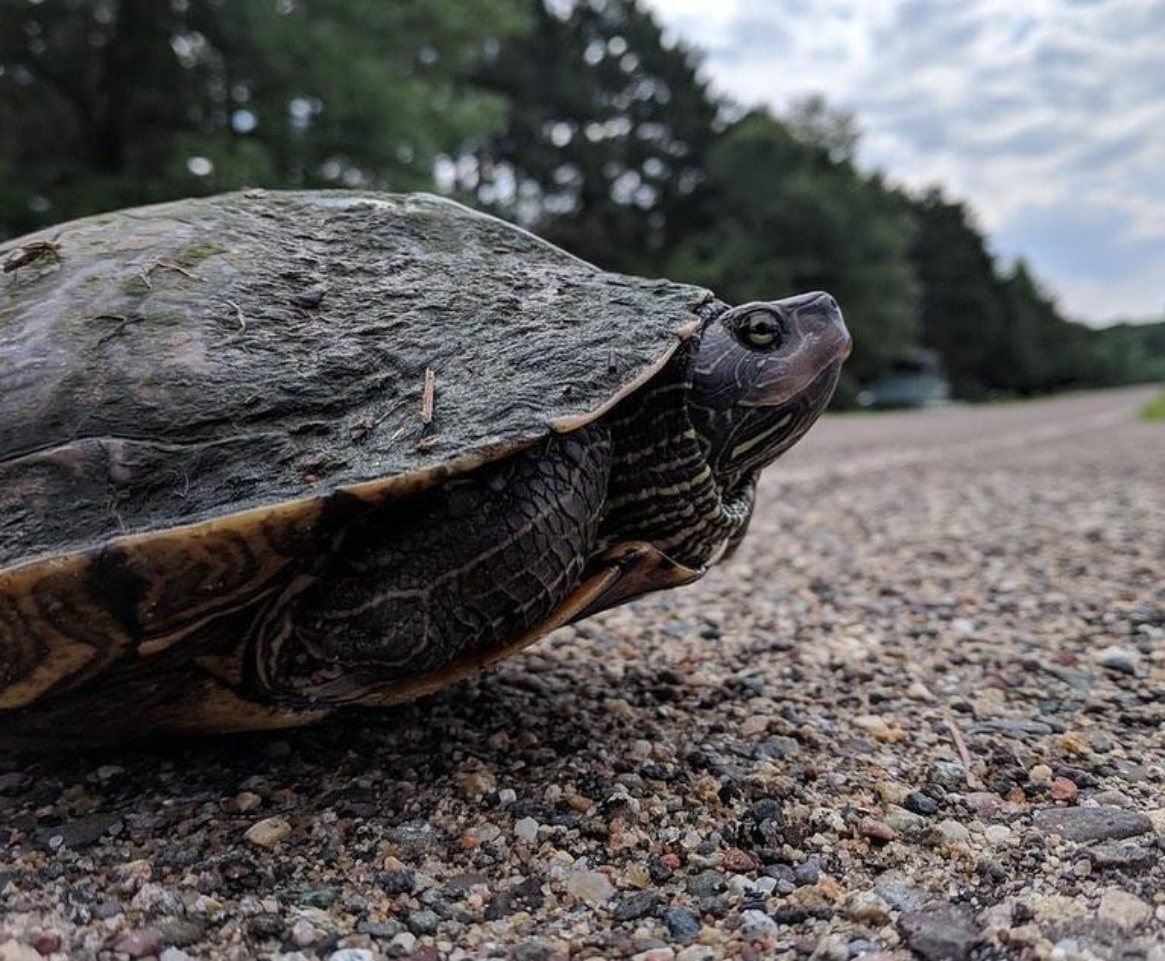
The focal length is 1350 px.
the small stone at (1091,823) longest dimension = 1.6 centimetres
